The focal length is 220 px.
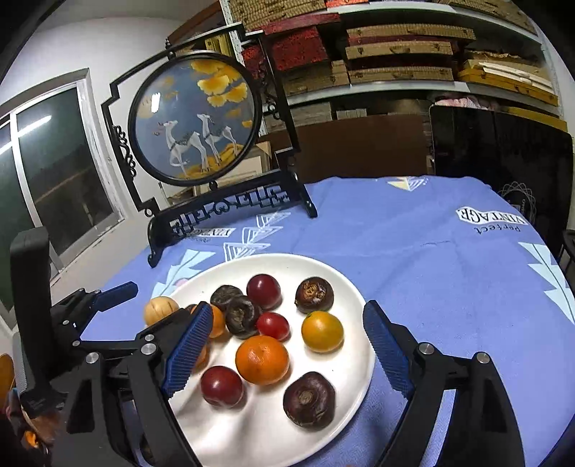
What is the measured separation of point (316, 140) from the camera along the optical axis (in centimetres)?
105.0

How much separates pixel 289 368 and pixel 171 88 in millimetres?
529

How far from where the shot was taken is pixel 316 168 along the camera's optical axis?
1.13 m

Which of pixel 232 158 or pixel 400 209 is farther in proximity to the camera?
pixel 232 158

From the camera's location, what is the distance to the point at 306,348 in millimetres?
194

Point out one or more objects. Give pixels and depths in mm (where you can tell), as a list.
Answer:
- dark brown fruit (309,399): 130 mm
- window (54,180)
- plate (252,442)
- red plum (222,386): 141 mm

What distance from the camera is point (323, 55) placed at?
2.402 ft

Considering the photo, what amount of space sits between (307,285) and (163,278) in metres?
0.30

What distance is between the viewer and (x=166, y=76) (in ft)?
1.03

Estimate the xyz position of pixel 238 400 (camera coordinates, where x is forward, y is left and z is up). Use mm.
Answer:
(145, 41, -127)

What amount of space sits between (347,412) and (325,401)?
19mm

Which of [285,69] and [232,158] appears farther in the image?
[285,69]

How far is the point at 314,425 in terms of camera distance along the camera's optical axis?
0.12m

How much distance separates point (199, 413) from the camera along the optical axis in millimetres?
149

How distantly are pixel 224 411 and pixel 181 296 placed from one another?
0.17 meters

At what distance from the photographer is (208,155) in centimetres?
42.1

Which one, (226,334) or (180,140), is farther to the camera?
(180,140)

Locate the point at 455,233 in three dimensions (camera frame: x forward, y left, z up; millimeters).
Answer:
(262, -249, 16)
